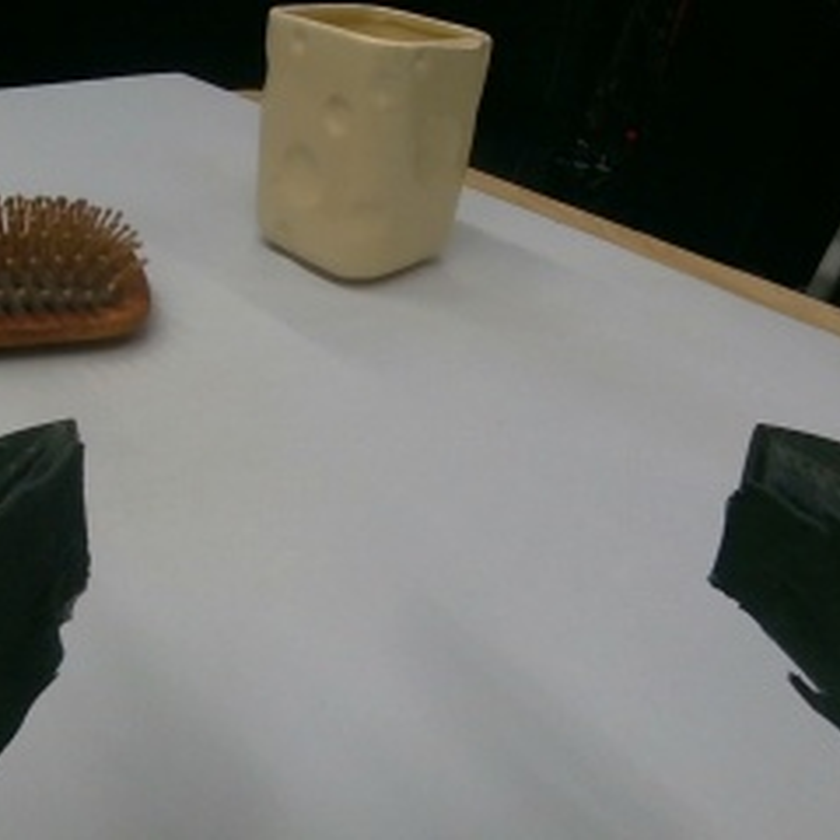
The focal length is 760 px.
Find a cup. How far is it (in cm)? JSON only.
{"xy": [376, 71], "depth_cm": 30.8}
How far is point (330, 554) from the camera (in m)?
0.22
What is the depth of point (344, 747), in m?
0.17
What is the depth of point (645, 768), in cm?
17.9
